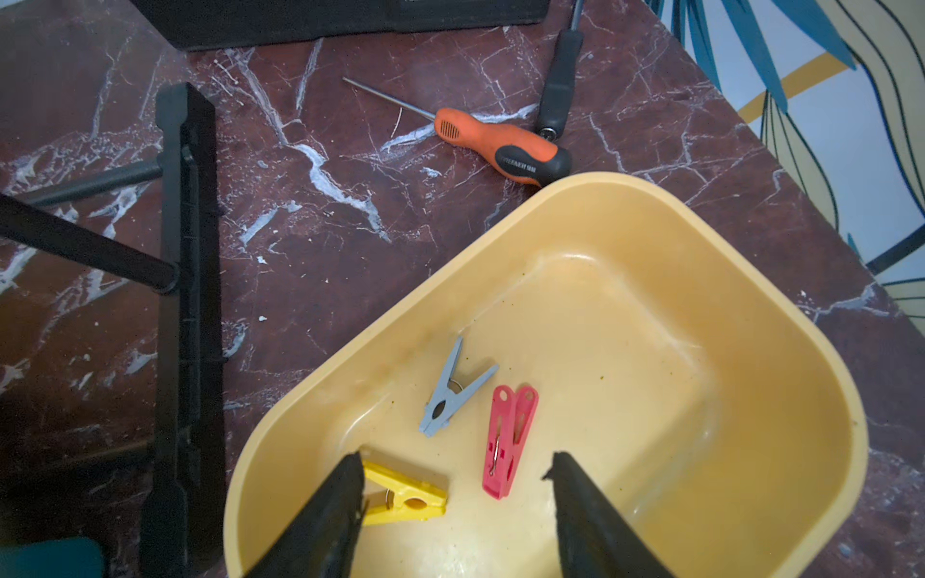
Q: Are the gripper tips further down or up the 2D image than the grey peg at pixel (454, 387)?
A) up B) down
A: B) down
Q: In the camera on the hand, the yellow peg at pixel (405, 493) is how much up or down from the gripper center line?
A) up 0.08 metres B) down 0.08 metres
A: B) down 0.08 metres
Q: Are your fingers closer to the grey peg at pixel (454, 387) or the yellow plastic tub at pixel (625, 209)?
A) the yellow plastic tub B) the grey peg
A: B) the grey peg
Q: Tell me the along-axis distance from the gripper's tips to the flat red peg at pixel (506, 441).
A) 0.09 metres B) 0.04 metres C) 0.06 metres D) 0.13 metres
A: C) 0.06 metres
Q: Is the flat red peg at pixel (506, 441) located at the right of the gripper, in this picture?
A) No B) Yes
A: B) Yes
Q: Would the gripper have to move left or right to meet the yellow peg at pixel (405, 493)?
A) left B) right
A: A) left
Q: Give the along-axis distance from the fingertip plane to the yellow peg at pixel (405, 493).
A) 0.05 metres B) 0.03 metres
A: A) 0.05 metres
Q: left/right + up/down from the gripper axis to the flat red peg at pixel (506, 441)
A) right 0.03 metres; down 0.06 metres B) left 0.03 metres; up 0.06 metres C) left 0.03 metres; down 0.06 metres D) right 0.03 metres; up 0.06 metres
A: A) right 0.03 metres; down 0.06 metres
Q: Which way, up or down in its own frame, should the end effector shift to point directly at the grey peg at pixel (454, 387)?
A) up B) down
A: B) down
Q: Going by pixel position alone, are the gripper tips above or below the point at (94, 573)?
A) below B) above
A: B) above
